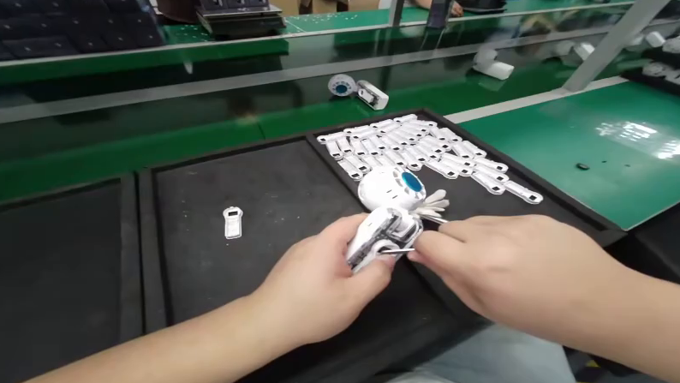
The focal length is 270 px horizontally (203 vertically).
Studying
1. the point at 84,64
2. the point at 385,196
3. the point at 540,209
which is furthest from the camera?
the point at 84,64

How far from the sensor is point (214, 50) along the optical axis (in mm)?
938

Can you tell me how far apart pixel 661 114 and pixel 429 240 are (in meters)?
0.88

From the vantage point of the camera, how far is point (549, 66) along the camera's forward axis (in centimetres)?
89.8

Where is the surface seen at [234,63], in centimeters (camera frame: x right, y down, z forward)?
(-46.7, -75.0, 111.1)

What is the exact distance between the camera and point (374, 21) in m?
1.08

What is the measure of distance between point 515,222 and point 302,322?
0.16 meters

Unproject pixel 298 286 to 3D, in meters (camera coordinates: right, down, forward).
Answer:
(-0.028, 0.085, 0.195)

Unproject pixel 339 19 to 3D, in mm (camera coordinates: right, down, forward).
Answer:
(0, -1041, 1111)

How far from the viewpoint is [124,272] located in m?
0.31

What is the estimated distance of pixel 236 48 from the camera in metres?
0.94

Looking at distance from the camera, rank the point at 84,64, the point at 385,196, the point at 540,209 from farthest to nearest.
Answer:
the point at 84,64
the point at 540,209
the point at 385,196

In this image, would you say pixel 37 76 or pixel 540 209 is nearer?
pixel 540 209

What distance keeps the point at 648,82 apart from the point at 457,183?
848 millimetres

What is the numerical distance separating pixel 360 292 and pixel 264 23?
1.18 metres

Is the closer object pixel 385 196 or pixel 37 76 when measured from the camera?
pixel 385 196

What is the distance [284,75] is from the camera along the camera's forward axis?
1.12 m

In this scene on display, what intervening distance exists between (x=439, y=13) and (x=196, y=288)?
4.763 ft

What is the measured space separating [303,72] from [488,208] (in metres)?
1.10

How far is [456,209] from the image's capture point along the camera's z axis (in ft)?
1.30

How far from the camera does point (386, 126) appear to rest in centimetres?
51.4

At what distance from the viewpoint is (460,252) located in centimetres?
16.4
